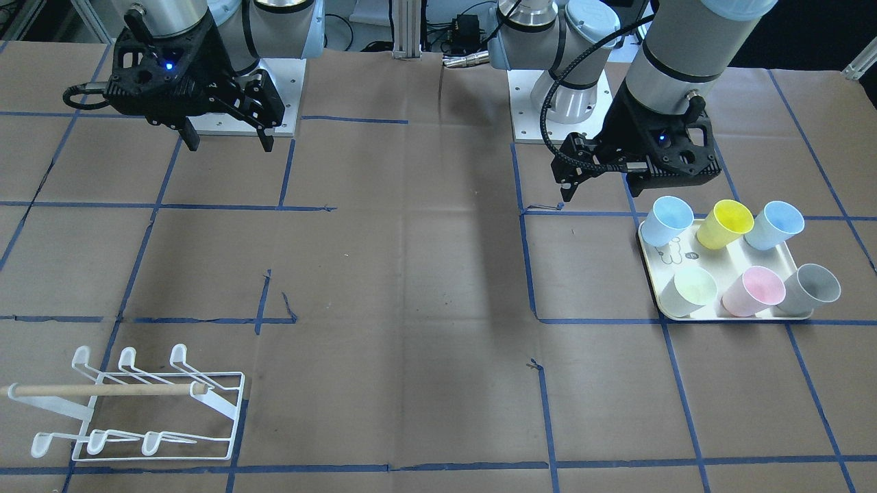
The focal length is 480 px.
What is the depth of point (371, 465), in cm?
73.6
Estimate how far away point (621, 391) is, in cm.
81.1
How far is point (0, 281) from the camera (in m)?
0.858
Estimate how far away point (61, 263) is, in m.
0.876
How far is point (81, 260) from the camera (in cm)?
88.1
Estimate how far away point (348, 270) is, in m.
0.901
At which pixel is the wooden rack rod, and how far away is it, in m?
(192, 388), 0.606 m
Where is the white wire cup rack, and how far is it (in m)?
(196, 428), 0.748 m
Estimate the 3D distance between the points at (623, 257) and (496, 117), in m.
0.431
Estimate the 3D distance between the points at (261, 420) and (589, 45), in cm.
90.5
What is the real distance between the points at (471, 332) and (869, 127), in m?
1.124
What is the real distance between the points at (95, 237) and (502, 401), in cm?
81.4
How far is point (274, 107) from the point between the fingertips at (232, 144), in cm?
10.1
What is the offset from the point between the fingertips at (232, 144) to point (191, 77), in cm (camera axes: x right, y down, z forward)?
1.6, -3.8, -12.8
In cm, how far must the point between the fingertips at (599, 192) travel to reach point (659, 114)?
17.0
